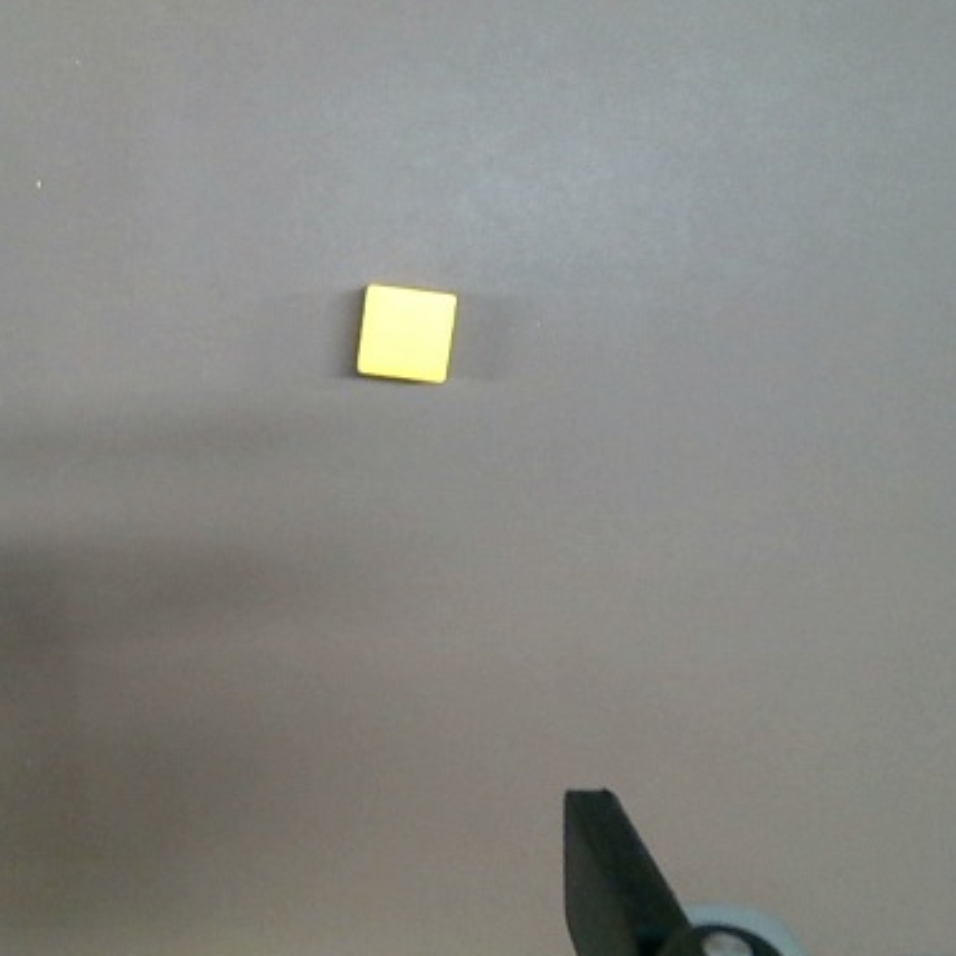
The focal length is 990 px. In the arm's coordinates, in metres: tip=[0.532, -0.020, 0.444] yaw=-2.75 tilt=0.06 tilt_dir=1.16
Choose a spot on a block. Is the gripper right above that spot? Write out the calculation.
Block: at (409, 335)
Spot straight below the gripper: (349, 434)
Error right in the picture ≈ 0.035 m
Error up in the picture ≈ 0.061 m
Picture right, in the arm's axes = (cos(yaw), sin(yaw)) = (cos(-2.75), sin(-2.75)) = (-0.924, -0.382)
Picture up, in the arm's axes = (-sin(yaw), cos(yaw)) = (0.382, -0.924)
Move = error right × picture right + error up × picture up = 0.035 × (-0.924, -0.382) + 0.061 × (0.382, -0.924) = (-0.009, -0.070) m
Goal = tip + move = (0.532, -0.020) + (-0.009, -0.070) = (0.523, -0.090) m
Length of the move = √((-0.009)² + (-0.070)²) = 0.071 m
Lined up (within 0.02 m)? 0.071 ≥ 0.02, so no
